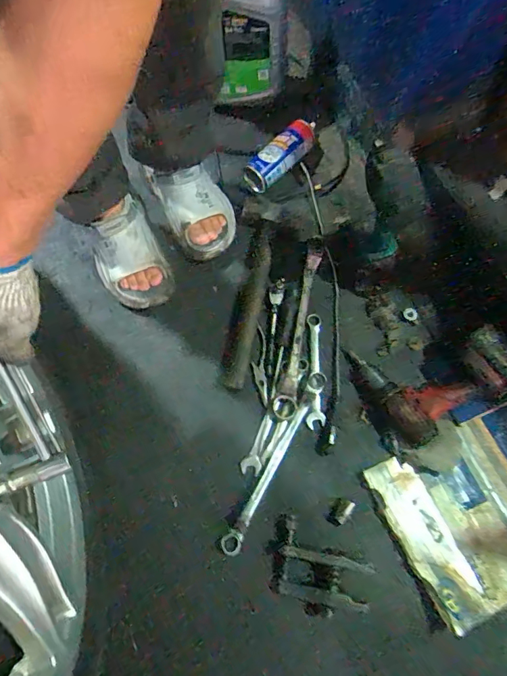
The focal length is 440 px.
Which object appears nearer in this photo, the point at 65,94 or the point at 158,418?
the point at 65,94

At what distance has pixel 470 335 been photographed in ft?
2.524

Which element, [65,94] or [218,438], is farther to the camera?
[218,438]

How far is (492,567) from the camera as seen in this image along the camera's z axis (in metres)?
0.734

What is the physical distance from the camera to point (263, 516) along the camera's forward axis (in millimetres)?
750

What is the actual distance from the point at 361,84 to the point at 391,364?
54.6 cm

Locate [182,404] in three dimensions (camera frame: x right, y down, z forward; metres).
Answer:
(-0.132, 0.124, 0.829)

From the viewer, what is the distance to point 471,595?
715 mm

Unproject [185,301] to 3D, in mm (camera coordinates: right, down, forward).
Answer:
(-137, -73, 898)

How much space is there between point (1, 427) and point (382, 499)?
59.3 centimetres

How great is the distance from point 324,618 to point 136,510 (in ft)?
1.117

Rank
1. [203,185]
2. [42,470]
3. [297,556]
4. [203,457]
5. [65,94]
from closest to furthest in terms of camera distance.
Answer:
1. [65,94]
2. [42,470]
3. [297,556]
4. [203,457]
5. [203,185]

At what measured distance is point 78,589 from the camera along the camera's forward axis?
0.605 metres

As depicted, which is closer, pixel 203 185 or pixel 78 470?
pixel 78 470

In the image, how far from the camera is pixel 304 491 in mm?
763

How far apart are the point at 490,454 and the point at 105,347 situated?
2.390 ft

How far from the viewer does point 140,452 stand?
0.784 m

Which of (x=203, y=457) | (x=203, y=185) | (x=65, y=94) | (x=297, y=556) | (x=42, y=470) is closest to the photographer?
(x=65, y=94)

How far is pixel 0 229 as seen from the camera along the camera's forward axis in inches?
14.27

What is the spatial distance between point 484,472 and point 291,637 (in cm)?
42.3

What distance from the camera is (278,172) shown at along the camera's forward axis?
0.916 meters

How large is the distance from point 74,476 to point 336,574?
0.446m

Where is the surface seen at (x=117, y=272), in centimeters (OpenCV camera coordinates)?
(-25.3, -12.1, 82.4)
